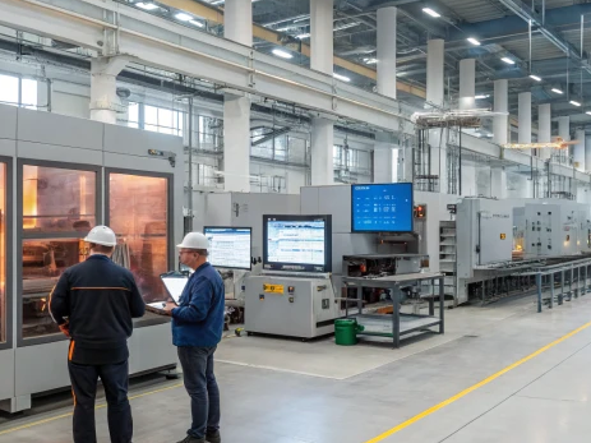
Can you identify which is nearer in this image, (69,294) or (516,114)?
(69,294)

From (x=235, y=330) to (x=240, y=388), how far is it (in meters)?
3.73

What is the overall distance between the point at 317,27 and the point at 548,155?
17441 millimetres

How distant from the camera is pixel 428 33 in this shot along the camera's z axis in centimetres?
2011

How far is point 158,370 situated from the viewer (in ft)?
22.8

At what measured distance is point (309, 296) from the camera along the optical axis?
9.42m

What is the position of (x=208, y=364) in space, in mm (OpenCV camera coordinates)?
(-672, 1100, 4952)

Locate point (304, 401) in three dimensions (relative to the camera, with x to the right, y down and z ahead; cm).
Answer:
(8, 173, 629)

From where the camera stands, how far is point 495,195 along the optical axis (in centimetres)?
2678

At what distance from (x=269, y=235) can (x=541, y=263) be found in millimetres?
9496

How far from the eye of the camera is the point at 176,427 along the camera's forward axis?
534 centimetres

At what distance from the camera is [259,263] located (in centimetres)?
1178

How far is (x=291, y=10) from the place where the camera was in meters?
18.1

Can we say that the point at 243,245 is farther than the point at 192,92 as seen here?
No

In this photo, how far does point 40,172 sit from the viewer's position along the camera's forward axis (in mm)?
5891

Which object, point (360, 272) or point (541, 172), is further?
point (541, 172)

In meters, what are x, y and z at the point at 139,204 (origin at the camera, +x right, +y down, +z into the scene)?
(-1.69, -0.18, 6.89)

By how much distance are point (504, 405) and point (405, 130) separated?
12.9m

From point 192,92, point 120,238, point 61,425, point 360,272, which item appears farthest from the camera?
point 192,92

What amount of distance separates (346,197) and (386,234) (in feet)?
3.70

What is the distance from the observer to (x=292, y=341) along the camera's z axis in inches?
378

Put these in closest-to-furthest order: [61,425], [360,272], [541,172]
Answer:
[61,425] < [360,272] < [541,172]

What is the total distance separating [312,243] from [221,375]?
2940 mm
